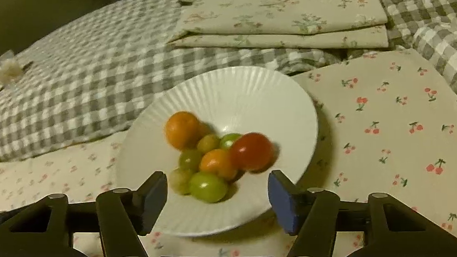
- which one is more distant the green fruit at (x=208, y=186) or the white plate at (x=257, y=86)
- The white plate is the more distant one.
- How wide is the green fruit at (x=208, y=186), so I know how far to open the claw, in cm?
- I'd estimate 3.5 cm.
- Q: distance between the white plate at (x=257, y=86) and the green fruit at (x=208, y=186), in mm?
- That's roughly 133 mm.
